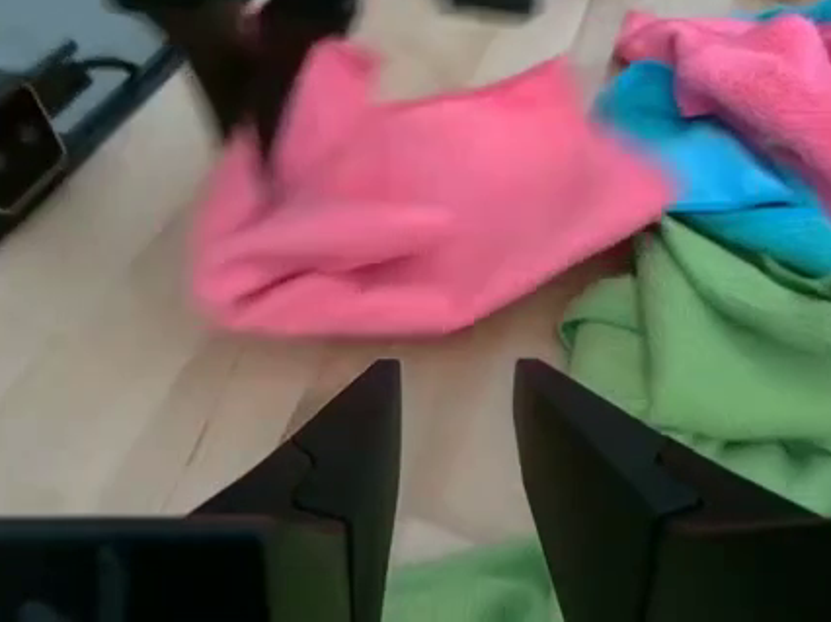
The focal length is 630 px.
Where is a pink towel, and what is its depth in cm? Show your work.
Location: (439, 199)
Endpoints: (207, 188), (668, 188)
Size in the image = 668 - 207 = 461 px
True size ~ 16.9 cm
Distance = focal length * true size / size in the image = 630 * 16.9 / 461 = 23.1 cm
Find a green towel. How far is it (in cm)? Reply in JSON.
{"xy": [787, 367], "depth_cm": 20.0}
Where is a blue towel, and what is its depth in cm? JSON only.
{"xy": [748, 201], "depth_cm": 26.5}
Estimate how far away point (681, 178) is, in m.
0.275
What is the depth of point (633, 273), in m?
0.253
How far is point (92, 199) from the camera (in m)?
0.285
